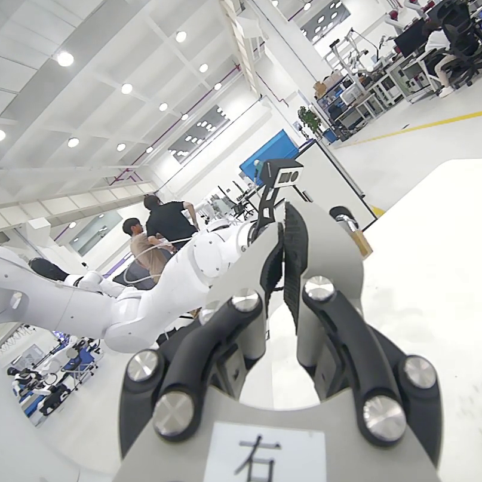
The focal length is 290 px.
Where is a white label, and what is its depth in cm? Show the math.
Position in the image: (252, 461)
Opposite edges: (208, 457), (326, 469)
Size in the image = √((326 − 208)² + (469 − 457)²) = 119 px
True size ≈ 2.2 cm
Distance from the camera = focal length × true size ÷ size in the image = 290 × 2.2 ÷ 119 = 5.4 cm
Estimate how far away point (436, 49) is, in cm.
367.9
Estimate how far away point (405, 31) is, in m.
4.01
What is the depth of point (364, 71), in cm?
562.8
